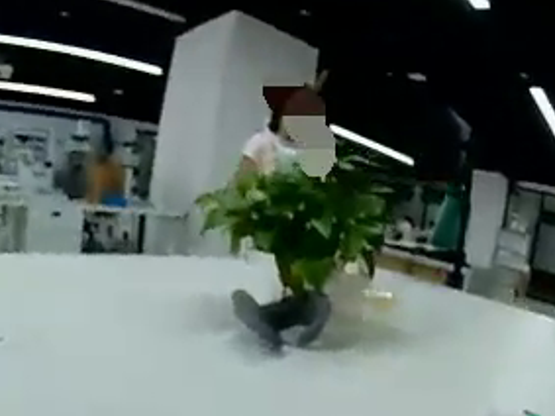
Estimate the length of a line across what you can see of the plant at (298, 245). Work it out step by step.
Physical size ≈ 23.3 cm
Edge pixels: (285, 168), (306, 290)
Size in pixels = √((306 − 285)² + (290 − 168)²) = 124 px
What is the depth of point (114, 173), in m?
2.77
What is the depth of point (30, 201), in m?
2.30
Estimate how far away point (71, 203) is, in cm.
241.5
